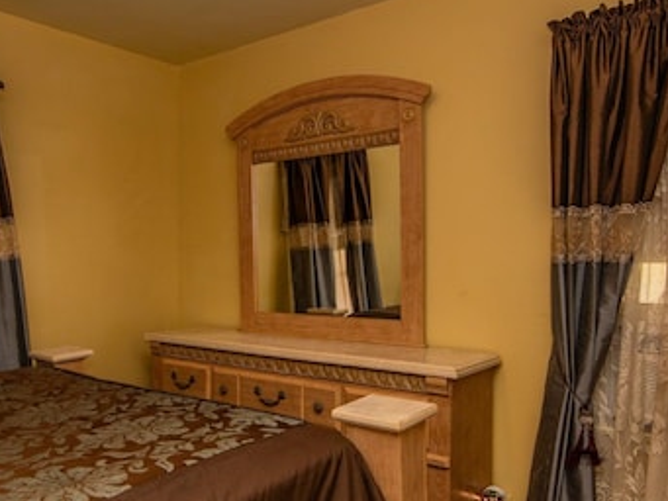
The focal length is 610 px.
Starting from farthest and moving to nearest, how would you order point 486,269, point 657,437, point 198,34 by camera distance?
1. point 198,34
2. point 486,269
3. point 657,437

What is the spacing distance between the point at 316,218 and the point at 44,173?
1401 mm

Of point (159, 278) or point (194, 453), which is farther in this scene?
point (159, 278)

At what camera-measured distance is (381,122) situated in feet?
9.51

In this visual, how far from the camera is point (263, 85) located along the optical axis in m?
3.34

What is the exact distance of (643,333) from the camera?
2338 millimetres

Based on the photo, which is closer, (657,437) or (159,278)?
(657,437)

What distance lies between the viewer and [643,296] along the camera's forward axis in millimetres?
2352

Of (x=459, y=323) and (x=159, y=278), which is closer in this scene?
(x=459, y=323)

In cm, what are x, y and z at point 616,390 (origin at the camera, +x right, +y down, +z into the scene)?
(97, 50, 237)

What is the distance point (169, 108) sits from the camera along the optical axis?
12.0ft

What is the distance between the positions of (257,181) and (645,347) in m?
1.90

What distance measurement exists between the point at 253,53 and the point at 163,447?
8.35ft

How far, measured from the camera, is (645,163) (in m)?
2.32

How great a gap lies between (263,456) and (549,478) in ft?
4.70

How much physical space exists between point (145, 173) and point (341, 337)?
5.03ft

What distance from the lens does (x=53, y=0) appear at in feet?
8.69

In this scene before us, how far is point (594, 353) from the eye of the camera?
2369 mm

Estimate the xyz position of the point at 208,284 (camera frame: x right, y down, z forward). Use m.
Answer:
(-0.76, 0.21, 3.56)

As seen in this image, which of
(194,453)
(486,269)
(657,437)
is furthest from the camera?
(486,269)

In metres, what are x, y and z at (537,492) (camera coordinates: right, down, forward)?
(0.74, 0.91, 2.44)

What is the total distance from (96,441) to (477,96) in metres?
2.09

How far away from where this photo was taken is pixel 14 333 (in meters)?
2.56
